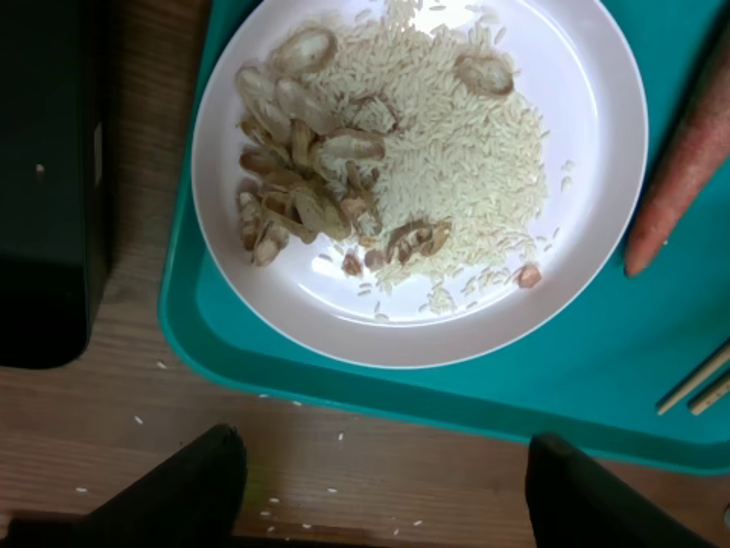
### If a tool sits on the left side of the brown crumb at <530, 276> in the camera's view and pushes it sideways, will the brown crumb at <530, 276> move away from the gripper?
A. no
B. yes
B

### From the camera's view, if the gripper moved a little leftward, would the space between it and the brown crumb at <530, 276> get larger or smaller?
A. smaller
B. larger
B

